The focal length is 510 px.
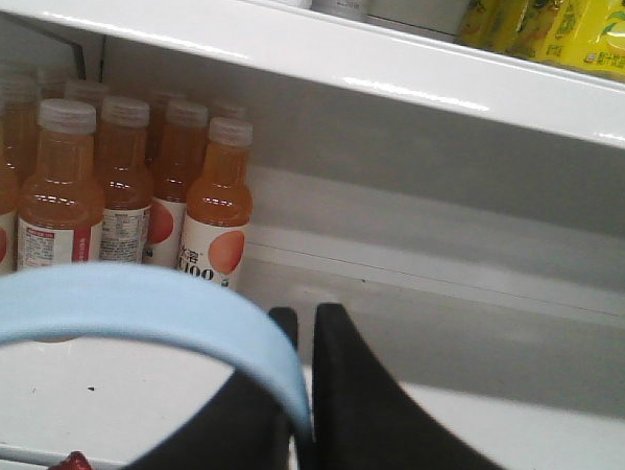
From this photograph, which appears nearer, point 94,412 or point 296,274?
point 94,412

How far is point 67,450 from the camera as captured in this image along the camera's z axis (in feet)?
1.16

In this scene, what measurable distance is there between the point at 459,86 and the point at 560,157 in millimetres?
452

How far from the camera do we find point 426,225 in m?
0.67

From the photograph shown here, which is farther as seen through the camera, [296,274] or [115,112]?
[296,274]

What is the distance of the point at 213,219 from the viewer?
1.547 ft

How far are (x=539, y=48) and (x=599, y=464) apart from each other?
37.0 centimetres

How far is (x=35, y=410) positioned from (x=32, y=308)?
351 millimetres

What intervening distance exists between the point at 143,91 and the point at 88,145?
7.62 inches

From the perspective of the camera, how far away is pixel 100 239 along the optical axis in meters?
0.45

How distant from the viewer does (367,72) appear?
0.801 feet

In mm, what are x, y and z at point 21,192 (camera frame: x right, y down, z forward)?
(-229, -33, 403)

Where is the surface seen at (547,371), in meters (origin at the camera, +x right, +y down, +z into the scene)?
(0.264, 0.153, 0.593)

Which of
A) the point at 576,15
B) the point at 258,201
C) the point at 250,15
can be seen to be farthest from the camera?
the point at 258,201

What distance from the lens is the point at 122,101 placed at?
43.9cm

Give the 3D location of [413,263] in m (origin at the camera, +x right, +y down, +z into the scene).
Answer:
(0.135, 0.038, 0.689)

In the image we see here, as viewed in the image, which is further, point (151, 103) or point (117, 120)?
point (151, 103)

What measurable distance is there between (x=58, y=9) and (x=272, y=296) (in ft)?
1.33

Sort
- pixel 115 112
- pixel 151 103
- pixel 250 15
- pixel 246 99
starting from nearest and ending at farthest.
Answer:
pixel 250 15 < pixel 115 112 < pixel 151 103 < pixel 246 99

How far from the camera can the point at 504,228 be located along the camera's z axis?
67.3 cm

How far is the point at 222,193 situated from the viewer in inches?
18.38

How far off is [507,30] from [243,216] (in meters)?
0.28

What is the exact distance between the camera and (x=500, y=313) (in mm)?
686
